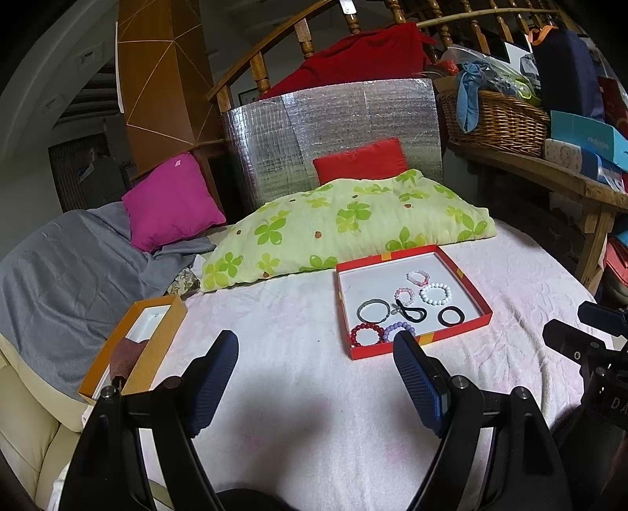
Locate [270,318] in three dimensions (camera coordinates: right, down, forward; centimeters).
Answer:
(-9.3, 10.5, 50.3)

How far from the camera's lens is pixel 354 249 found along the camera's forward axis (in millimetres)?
602

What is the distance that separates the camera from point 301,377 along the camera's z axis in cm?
36.5

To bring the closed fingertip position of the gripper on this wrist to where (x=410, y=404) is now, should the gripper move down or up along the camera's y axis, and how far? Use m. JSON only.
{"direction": "down", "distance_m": 0.154}

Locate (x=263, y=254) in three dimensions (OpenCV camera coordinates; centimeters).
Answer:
(-13.3, -3.9, 62.6)

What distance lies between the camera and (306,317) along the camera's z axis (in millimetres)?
488

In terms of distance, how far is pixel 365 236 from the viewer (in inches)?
23.50

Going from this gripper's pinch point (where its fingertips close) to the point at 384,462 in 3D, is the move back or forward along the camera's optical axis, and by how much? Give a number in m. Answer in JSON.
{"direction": "forward", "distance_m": 0.093}

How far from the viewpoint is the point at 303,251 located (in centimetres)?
61.2

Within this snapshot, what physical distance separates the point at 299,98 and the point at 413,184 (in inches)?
25.16

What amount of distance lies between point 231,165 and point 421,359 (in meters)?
1.227

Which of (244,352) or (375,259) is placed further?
(375,259)

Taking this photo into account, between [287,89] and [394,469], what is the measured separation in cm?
127.9

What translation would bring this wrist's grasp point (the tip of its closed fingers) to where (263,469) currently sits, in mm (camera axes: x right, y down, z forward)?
(-69, 236, 107)

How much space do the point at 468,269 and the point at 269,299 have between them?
1.587 ft

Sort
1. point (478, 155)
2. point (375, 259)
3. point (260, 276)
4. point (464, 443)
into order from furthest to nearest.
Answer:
point (478, 155), point (260, 276), point (375, 259), point (464, 443)

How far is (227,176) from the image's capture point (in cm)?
106.9

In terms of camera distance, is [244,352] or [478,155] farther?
[478,155]

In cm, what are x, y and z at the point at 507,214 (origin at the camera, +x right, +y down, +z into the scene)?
(103.4, -29.7, 95.2)

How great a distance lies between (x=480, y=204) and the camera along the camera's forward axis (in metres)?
1.050

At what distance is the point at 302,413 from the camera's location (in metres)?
0.310

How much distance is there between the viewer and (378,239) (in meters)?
0.592

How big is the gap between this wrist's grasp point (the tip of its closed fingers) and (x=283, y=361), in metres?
0.302

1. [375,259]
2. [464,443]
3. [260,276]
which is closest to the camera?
[464,443]

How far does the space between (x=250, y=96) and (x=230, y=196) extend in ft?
11.422

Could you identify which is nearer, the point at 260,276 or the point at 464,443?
the point at 464,443

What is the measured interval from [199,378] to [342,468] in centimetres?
27.2
